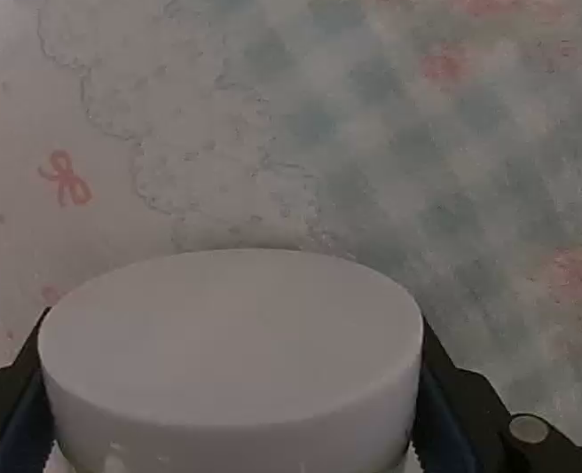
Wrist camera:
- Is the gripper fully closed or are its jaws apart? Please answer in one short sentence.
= The gripper's jaws are apart, with one on each side of a white object.
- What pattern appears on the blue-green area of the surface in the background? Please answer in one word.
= Checkered
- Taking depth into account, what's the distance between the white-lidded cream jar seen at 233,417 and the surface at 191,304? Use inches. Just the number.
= 1.1
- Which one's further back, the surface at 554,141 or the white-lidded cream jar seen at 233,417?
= surface at 554,141
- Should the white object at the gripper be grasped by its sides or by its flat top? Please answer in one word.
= Sides
